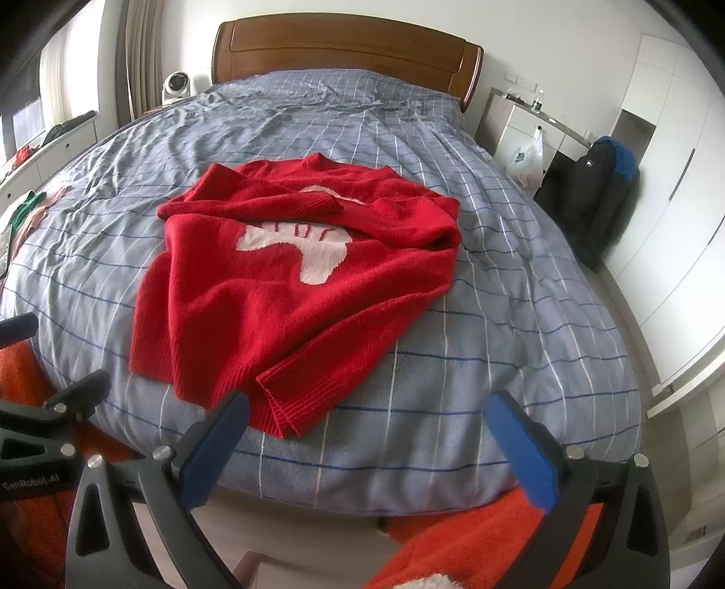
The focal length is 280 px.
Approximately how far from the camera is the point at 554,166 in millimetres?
1324

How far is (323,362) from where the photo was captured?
210 mm

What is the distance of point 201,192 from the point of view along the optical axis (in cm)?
28.9

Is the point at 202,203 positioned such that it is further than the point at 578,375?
Yes

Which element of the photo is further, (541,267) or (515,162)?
(515,162)

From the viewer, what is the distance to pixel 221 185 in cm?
29.8

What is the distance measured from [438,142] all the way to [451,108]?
0.78 m

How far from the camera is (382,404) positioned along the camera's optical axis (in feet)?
0.71

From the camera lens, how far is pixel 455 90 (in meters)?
1.31

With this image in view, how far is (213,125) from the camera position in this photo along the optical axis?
1.918 feet

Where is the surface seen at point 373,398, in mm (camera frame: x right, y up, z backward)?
(6, -70, -217)

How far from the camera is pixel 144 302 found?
0.21 m

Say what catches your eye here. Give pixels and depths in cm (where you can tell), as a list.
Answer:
- bed [521,317]: 30.6 cm
- red sweater [272,299]: 22.5 cm
- wooden headboard [349,55]

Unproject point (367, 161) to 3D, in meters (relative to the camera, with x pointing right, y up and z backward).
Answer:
(0.004, 0.295, -0.494)

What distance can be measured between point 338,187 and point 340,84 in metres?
1.17

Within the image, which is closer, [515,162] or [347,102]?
[347,102]

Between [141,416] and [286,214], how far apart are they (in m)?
0.27

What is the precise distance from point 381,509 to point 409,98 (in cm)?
163.5
